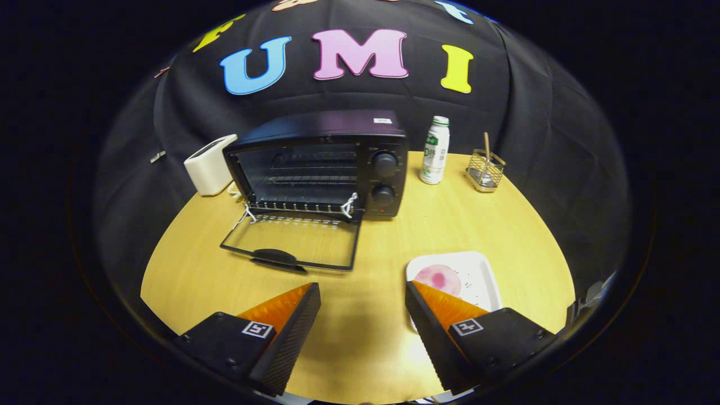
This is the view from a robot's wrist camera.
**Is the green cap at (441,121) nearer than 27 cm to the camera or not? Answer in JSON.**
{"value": false}

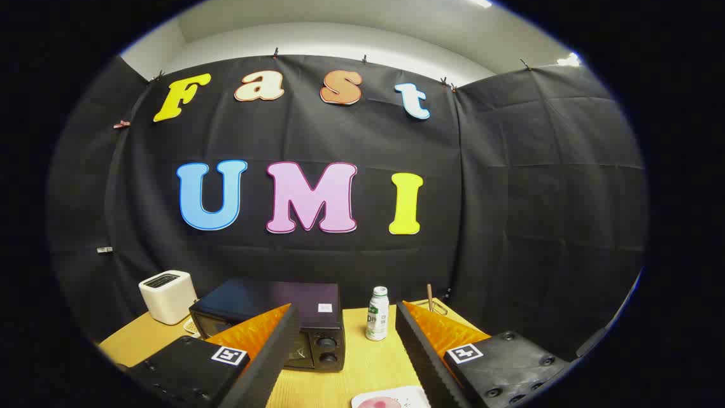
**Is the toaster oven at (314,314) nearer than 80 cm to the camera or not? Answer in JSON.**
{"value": true}

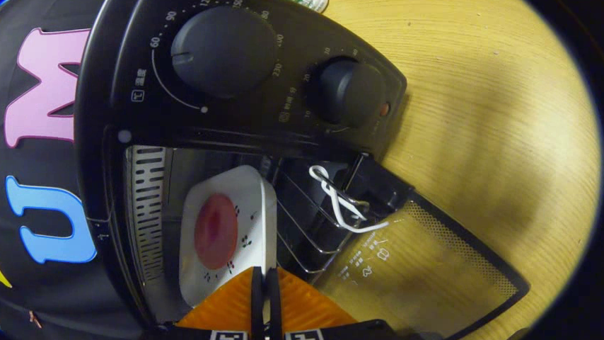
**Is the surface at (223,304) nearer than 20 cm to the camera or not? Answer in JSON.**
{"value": true}

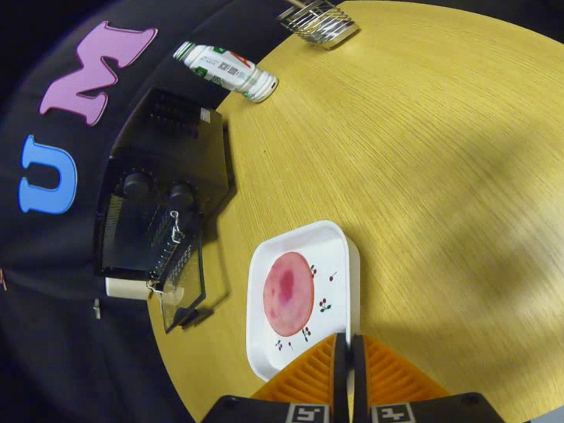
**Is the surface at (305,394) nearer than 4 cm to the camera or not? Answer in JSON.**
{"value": false}

